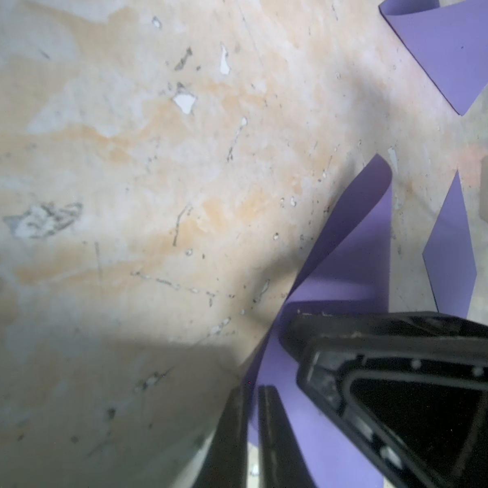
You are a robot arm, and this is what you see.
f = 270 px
fingertips to the purple paper at pixel (462, 39)	30cm.
